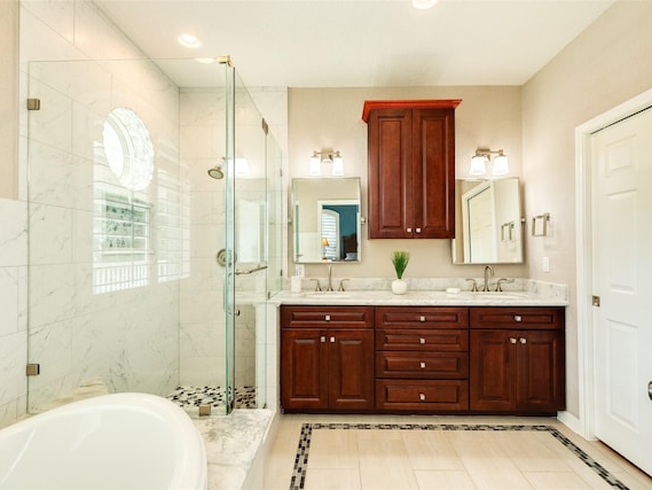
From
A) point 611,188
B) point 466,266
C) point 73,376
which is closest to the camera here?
point 73,376

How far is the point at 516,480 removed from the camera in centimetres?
192

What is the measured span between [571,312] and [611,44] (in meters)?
1.75

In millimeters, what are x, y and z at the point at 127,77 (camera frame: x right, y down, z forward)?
(-1126, -952, 2041)

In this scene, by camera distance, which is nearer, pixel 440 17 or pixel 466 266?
pixel 440 17

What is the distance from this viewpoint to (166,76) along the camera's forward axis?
2.09 meters

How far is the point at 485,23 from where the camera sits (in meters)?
2.28

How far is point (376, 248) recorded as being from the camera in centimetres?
322

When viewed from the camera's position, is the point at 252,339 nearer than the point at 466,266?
Yes

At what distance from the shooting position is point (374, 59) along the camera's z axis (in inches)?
108

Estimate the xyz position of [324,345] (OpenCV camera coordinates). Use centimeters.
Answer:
(-1, 76, 267)

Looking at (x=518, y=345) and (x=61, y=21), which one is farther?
(x=518, y=345)

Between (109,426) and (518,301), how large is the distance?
256 cm

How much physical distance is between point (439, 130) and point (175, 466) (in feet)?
9.25

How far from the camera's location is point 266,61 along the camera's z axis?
9.19 feet

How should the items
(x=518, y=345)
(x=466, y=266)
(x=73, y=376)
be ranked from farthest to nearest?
(x=466, y=266), (x=518, y=345), (x=73, y=376)

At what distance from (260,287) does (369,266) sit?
1138 millimetres

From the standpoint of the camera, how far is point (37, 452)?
124cm

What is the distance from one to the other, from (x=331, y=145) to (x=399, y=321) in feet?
5.56

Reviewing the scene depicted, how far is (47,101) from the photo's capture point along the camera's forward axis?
1.73 meters

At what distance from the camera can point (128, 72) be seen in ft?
6.81

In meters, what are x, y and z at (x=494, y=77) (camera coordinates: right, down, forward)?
(1.46, -1.45, 3.02)

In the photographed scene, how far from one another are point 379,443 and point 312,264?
154 centimetres
